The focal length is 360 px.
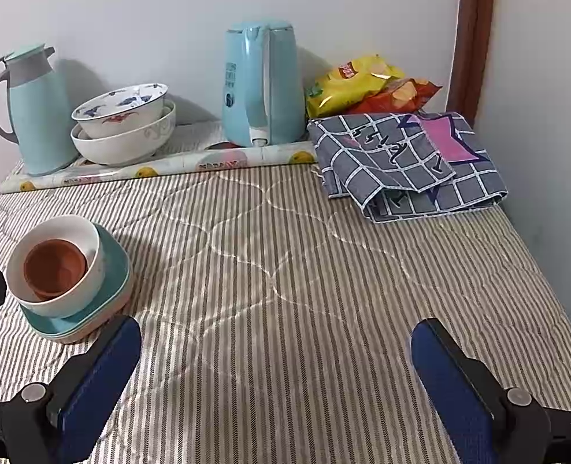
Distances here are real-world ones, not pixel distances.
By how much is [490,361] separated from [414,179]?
10.53 inches

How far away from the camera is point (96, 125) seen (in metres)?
0.49

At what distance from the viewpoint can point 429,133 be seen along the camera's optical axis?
49.7cm

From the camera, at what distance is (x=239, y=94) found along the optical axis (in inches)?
20.45

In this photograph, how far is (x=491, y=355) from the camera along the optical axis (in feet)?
1.00

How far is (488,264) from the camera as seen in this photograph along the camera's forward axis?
394 mm

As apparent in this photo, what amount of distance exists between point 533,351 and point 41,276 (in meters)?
0.53

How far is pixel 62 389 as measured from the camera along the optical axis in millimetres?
70

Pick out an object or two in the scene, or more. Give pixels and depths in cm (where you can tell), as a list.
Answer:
- larger white bowl [126, 143]: 49.9 cm
- blue-patterned bowl [123, 109]

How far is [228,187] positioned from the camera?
1.688 feet

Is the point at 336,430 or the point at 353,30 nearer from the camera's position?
the point at 336,430

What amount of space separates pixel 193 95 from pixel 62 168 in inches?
11.67

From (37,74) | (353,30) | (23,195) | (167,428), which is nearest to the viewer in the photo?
(167,428)

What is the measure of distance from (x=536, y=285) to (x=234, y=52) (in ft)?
1.77

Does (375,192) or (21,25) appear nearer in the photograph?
(375,192)

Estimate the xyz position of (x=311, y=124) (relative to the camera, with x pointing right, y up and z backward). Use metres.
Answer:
(0.039, 0.160, -0.513)

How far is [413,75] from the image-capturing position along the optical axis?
26.21 inches

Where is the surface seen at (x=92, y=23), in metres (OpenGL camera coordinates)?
(-0.367, 0.395, -0.519)
